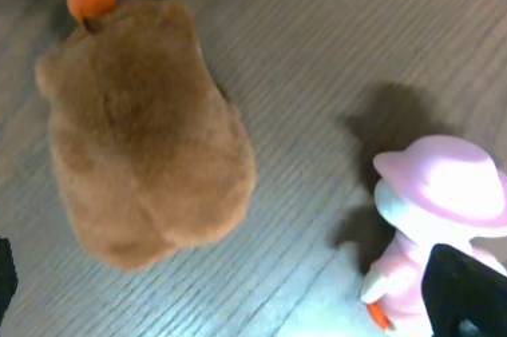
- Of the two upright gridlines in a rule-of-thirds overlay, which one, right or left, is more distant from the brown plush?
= right
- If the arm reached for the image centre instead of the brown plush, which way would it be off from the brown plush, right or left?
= right
